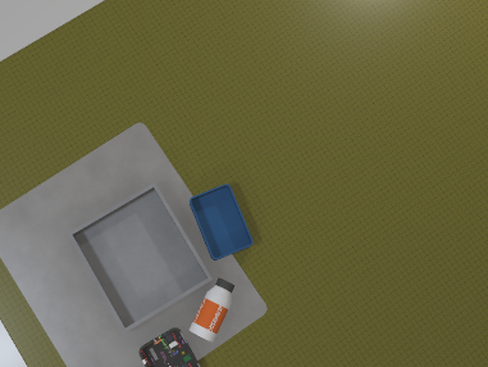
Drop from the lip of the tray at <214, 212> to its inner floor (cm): 2.0
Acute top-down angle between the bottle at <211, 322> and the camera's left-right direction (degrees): 65
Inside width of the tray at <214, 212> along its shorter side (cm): 6.8
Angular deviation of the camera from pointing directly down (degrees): 11
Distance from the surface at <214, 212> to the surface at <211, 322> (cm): 18.6
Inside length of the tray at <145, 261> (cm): 17.5
